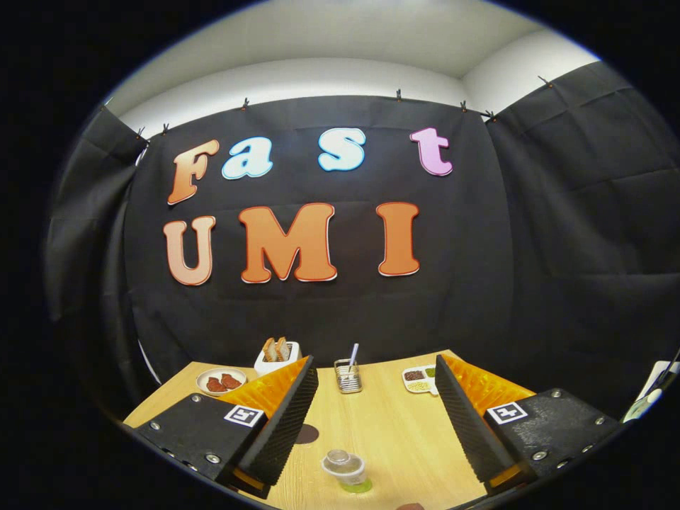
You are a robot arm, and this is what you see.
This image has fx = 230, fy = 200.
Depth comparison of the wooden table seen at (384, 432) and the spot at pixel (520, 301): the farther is the spot at pixel (520, 301).
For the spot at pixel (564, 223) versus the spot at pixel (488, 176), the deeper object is the spot at pixel (488, 176).
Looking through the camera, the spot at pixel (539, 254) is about 66.1 cm away.
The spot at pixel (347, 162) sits 81.9 cm from the camera.
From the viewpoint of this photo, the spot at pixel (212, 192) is 84.4 cm away.
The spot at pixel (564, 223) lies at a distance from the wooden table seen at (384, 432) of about 95.4 cm.
